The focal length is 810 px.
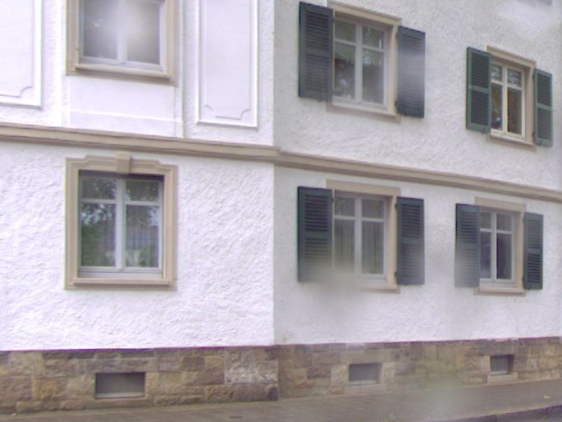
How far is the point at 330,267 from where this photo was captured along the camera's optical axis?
44.9ft

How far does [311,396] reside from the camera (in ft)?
42.8

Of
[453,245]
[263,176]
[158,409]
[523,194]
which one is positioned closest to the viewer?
[158,409]

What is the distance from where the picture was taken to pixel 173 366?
40.7 ft

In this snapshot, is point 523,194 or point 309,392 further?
point 523,194

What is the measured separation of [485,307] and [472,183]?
2326 millimetres

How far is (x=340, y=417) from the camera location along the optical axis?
10863mm

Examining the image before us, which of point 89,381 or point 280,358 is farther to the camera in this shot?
point 280,358

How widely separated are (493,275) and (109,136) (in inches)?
304

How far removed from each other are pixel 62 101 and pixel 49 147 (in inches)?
26.1

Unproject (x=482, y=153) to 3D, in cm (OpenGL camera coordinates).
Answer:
(390, 110, -1566)

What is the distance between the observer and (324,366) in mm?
13469

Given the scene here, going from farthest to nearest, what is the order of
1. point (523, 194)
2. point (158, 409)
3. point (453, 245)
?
1. point (523, 194)
2. point (453, 245)
3. point (158, 409)

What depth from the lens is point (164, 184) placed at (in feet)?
42.0

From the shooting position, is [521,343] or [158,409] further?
[521,343]

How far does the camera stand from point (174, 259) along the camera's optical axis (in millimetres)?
12635

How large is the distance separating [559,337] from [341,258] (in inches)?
214

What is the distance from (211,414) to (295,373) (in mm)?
2242

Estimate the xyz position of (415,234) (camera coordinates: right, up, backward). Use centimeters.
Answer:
(243, -39, -1457)

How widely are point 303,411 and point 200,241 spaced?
305 centimetres

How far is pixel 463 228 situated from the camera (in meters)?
15.1

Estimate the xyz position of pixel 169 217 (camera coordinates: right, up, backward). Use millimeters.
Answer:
(-1614, -103, -12718)

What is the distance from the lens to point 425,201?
48.3 ft
